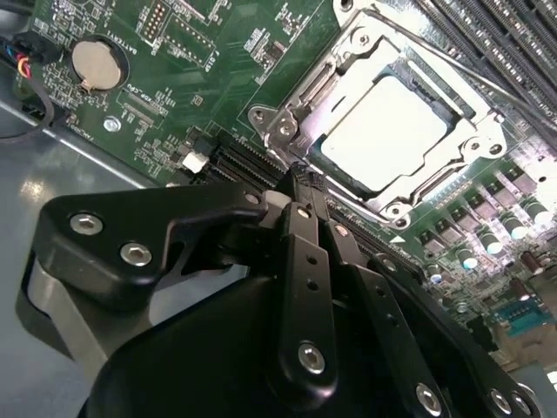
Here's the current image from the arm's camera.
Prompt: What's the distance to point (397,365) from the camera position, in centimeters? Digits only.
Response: 6.9

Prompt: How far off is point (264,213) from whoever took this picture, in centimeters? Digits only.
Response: 11.1

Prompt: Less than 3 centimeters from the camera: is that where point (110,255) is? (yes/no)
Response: no

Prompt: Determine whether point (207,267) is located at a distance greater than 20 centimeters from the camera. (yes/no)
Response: no

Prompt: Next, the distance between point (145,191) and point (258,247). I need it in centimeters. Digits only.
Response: 3.9

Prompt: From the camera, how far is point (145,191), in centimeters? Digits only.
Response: 9.0

